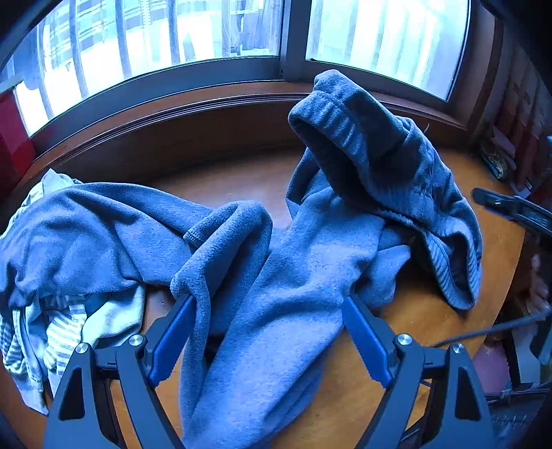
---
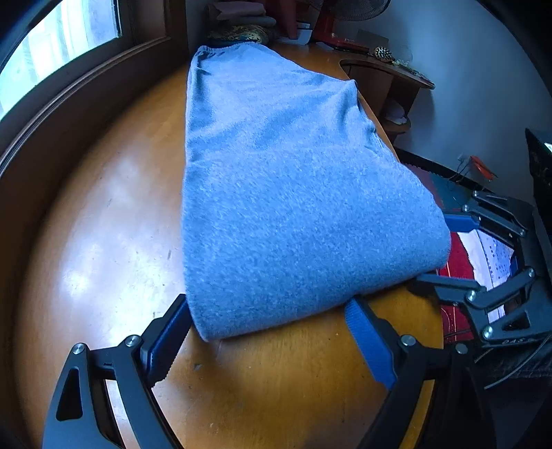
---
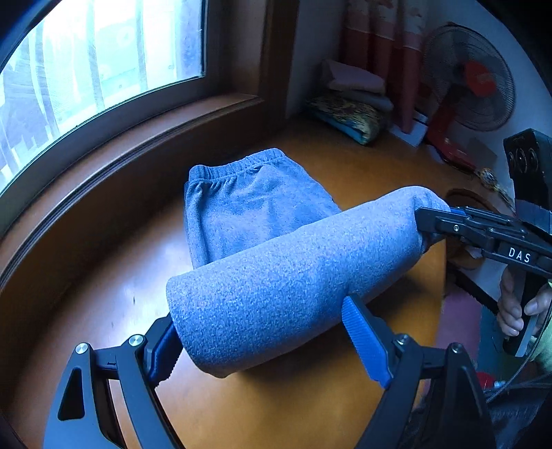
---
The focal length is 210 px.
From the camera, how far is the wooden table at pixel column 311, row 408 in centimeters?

It's about 13.3 centimeters away.

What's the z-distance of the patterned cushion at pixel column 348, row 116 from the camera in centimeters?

42.6 centimeters or so.

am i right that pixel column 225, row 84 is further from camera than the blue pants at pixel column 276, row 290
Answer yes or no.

Yes.

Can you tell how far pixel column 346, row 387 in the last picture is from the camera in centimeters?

Depth: 14.6 centimeters.

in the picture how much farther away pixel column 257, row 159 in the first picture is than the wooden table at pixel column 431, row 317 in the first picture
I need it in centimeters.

16.0 centimeters behind.

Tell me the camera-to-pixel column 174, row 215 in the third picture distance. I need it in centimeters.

It's about 24.8 centimeters away.

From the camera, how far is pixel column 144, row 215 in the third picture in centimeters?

Estimated at 24.1 centimeters.

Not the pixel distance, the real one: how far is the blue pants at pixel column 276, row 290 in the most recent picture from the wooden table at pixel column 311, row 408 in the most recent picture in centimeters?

The distance is about 12.8 centimeters.

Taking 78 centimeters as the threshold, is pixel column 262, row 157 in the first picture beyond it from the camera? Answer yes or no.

No.

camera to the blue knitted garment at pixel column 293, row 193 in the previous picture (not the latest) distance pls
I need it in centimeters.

11.9 centimeters.

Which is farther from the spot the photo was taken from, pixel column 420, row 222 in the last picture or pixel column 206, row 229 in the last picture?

Pixel column 206, row 229 in the last picture is further.

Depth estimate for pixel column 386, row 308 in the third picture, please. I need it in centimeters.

19.5 centimeters.

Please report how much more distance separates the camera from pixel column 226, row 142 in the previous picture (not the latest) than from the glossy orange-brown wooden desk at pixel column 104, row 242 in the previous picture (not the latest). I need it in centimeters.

My estimate is 3.9 centimeters.

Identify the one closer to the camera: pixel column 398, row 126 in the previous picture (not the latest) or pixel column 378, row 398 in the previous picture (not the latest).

Pixel column 378, row 398 in the previous picture (not the latest) sits closer.

